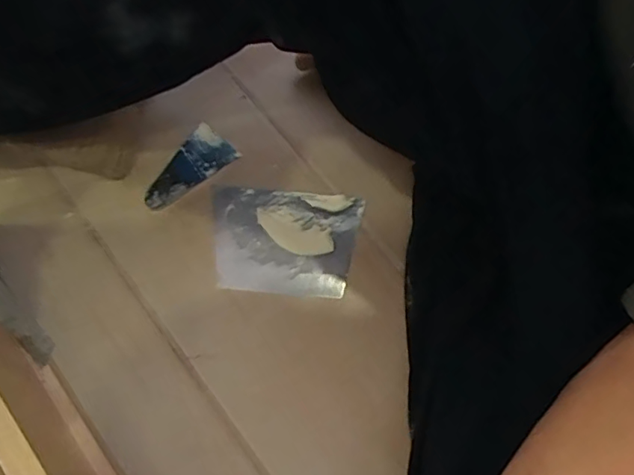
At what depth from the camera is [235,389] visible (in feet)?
1.476

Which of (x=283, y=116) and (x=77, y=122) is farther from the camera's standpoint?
(x=283, y=116)

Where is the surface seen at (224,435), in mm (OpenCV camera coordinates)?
(-75, 161, 434)

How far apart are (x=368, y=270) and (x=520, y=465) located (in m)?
0.254

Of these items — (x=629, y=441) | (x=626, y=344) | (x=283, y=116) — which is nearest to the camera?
(x=629, y=441)

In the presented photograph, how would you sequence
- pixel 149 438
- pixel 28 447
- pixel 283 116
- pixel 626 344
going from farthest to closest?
pixel 283 116 → pixel 149 438 → pixel 28 447 → pixel 626 344

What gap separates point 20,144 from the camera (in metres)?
0.474

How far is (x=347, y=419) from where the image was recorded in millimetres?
450

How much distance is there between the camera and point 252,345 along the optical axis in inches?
18.25

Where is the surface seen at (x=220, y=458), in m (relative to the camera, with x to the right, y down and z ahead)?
(-0.077, 0.176, 0.426)

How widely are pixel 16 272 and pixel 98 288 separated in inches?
2.85

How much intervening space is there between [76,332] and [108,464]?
11.3cm

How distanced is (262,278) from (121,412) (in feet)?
0.523

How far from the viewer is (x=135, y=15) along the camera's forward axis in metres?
0.340

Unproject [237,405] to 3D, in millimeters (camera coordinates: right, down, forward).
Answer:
(-67, 140, 446)

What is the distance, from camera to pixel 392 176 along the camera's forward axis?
520 mm

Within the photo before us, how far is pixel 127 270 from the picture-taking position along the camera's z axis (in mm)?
478

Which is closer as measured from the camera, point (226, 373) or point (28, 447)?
point (28, 447)

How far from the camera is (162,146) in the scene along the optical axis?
0.518m

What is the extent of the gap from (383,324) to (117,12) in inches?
12.65

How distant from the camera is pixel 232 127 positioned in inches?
20.81

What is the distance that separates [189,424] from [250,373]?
6.3 cm
